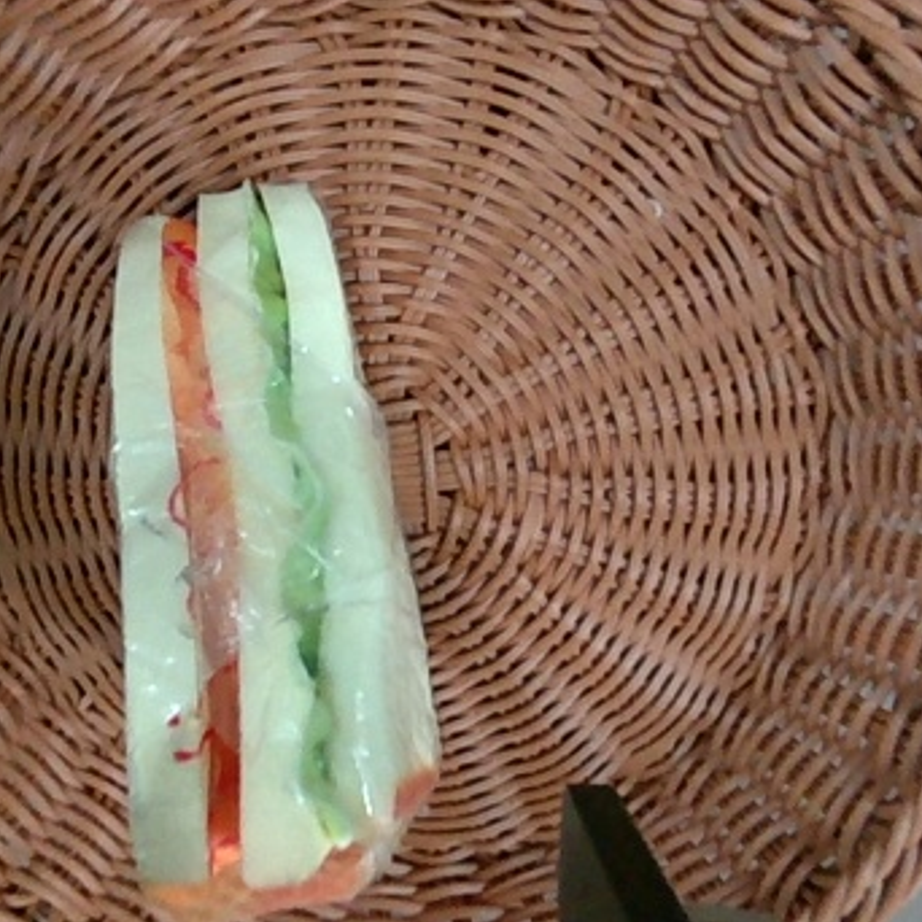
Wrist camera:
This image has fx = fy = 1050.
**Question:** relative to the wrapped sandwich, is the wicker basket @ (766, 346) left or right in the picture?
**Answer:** Right.

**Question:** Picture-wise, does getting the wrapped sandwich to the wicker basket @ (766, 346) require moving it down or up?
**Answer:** Up.

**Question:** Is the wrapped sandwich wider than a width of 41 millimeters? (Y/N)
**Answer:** Y.

